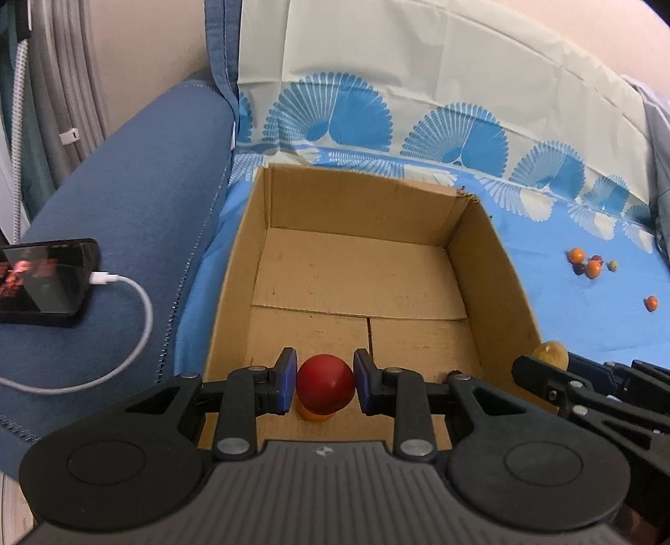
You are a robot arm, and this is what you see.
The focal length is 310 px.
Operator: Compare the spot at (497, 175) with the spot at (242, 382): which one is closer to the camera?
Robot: The spot at (242, 382).
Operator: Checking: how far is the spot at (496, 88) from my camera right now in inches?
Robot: Approximately 20.4 inches.
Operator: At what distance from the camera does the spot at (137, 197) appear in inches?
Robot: Approximately 11.1 inches.
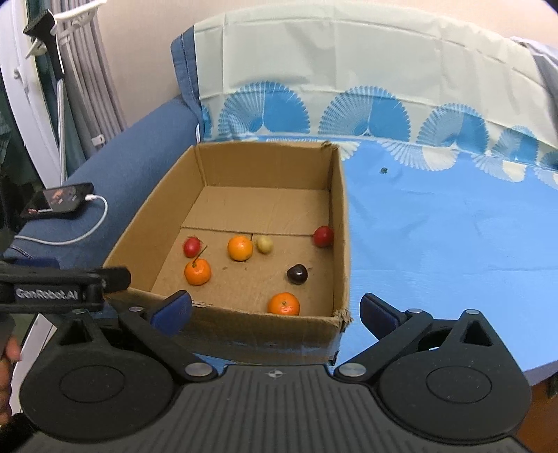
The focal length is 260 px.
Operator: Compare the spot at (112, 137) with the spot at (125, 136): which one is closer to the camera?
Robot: The spot at (125, 136).
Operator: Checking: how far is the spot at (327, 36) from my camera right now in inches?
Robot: Approximately 21.8 inches.
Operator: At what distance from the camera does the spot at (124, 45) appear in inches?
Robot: Approximately 28.2 inches.
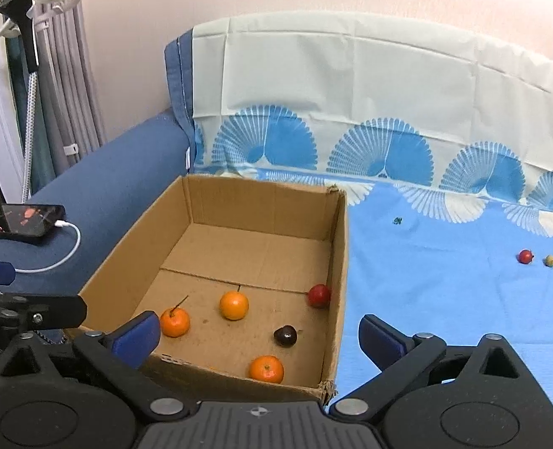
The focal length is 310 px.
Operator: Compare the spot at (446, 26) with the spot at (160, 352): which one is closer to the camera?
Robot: The spot at (160, 352).
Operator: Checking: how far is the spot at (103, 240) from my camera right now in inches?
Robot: Approximately 18.0 inches.
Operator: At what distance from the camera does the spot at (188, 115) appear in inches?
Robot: Approximately 30.6 inches.
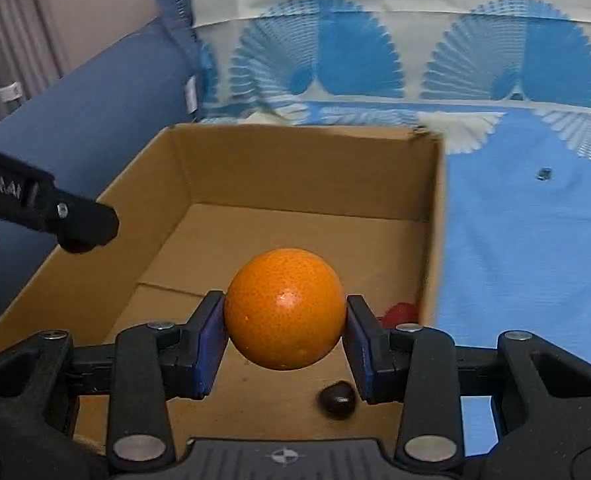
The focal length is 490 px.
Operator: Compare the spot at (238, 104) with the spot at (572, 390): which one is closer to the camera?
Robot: The spot at (572, 390).
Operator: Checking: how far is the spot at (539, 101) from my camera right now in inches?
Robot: Approximately 25.5 inches.
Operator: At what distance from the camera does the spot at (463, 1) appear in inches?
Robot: Approximately 23.9 inches.
